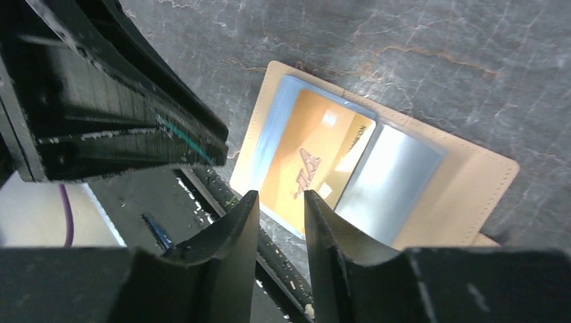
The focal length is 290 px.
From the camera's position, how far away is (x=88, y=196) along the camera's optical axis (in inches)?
13.51

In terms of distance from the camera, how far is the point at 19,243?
464mm

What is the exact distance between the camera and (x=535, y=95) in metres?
0.139

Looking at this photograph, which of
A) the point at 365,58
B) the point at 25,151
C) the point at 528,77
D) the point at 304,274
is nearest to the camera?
the point at 25,151

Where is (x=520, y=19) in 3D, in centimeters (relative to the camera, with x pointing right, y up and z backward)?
(11.4, 6.9, -14.0)

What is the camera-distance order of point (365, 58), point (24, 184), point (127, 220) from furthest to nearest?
1. point (24, 184)
2. point (127, 220)
3. point (365, 58)

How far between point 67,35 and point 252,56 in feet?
0.439

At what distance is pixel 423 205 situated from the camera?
167 millimetres

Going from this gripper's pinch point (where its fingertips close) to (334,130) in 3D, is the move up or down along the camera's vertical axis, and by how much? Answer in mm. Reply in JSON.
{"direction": "up", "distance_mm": 36}

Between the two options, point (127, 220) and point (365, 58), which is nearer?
point (365, 58)

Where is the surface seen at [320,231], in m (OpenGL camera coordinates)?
(0.011, -0.021, -0.090)

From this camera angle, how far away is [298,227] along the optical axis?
0.638 feet

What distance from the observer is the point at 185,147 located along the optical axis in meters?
0.151

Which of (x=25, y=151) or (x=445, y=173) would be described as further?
(x=445, y=173)

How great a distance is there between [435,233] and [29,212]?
1.771 feet

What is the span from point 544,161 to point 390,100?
0.262 ft

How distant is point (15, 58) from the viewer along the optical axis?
0.099 metres

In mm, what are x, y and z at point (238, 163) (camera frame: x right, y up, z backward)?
(-35, 0, -227)

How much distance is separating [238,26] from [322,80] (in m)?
0.084

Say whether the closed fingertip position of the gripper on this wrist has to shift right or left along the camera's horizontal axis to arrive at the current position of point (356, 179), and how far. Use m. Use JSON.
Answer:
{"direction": "right", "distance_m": 0.046}

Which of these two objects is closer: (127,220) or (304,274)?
(304,274)

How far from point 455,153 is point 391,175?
35mm

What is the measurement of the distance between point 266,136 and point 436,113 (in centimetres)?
10.7

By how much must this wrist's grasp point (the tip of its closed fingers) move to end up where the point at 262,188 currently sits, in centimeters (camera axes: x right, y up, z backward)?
(-1.4, -0.2, -6.0)

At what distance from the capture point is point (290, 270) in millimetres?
235

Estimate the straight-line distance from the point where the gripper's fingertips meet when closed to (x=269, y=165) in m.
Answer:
0.058

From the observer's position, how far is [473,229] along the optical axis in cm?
15.5
